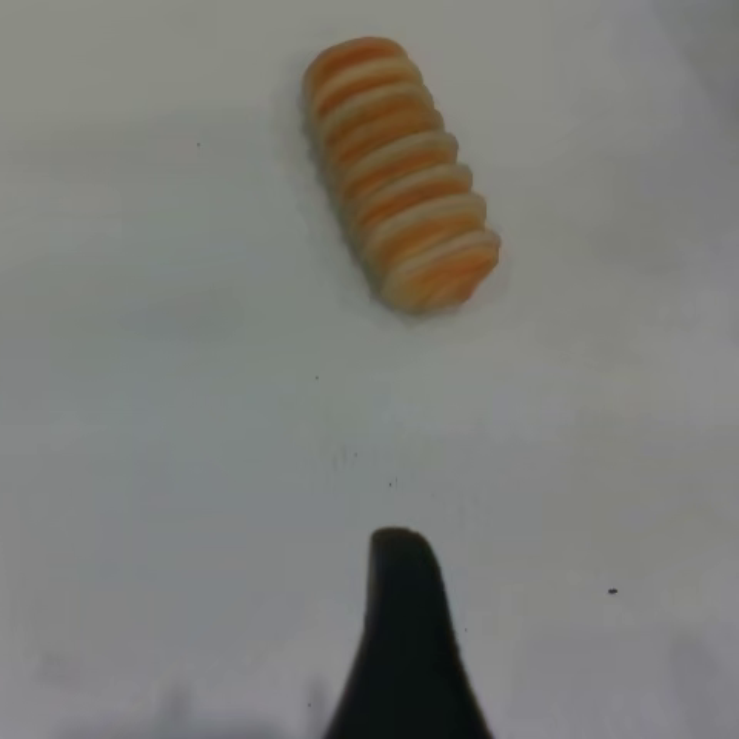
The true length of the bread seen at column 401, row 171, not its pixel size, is 15 centimetres.
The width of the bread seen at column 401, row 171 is 7 centimetres.
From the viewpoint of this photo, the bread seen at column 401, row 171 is 45 centimetres away.
